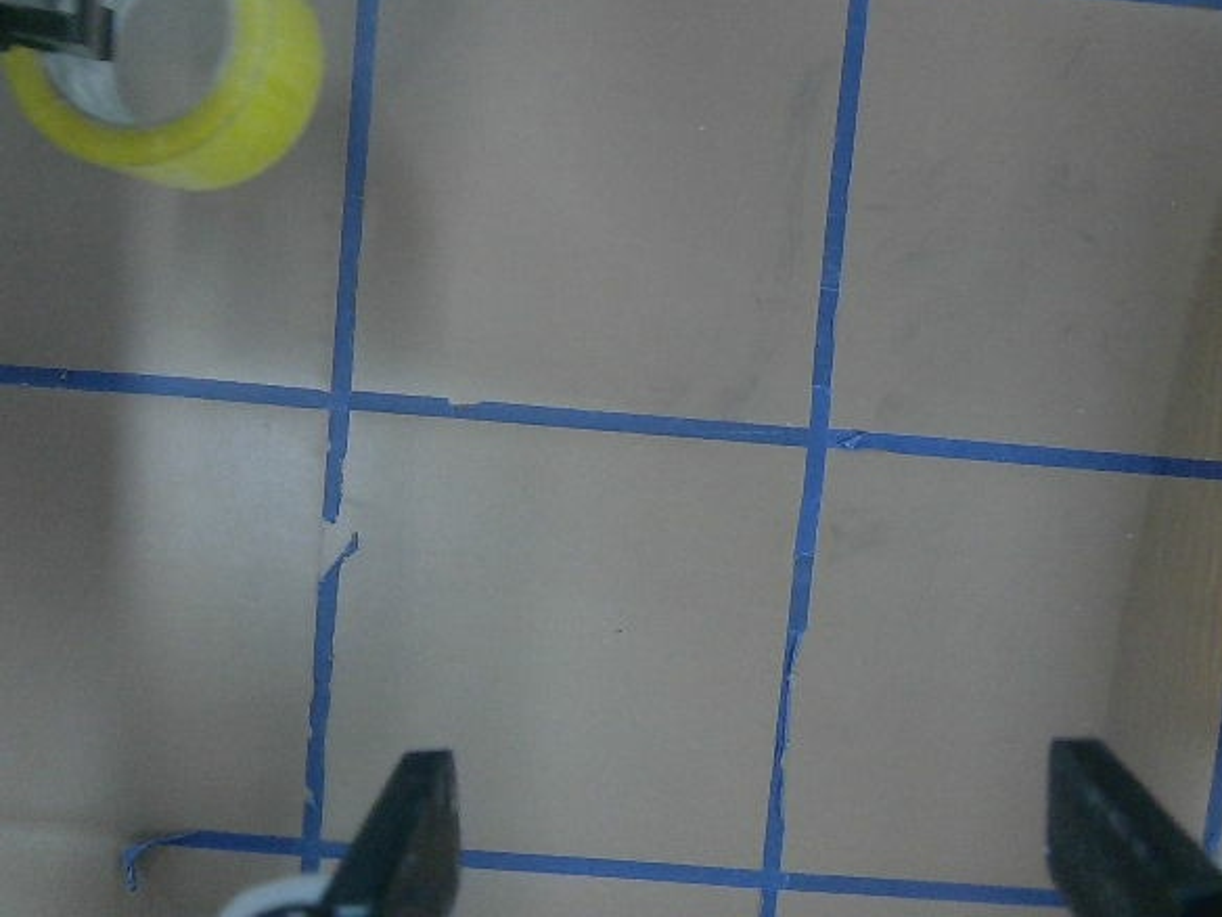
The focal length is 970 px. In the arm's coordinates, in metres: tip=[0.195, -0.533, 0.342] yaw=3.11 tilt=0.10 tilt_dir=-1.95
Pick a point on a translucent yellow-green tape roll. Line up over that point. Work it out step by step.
Translucent yellow-green tape roll: at (247, 74)
Where the gripper would land: (681, 523)
Offset right in the image ~ -0.177 m
Offset up in the image ~ 0.200 m
Image right, in the arm's axes = (cos(yaw), sin(yaw)) = (cos(3.11), sin(3.11)) = (-1.000, 0.032)
Image up, in the arm's axes = (-sin(yaw), cos(yaw)) = (-0.032, -1.000)
Move = offset right * image right + offset up * image up = -0.177 * (-1.000, 0.032) + 0.200 * (-0.032, -1.000) = (0.171, -0.206) m
New position = tip + move = (0.195, -0.533) + (0.171, -0.206) = (0.366, -0.739) m
Distance to move = sqrt(0.171**2 + (-0.206)**2) = 0.268 m
Lined up to begin with (within 0.02 m)? 0.268 >= 0.02, so no
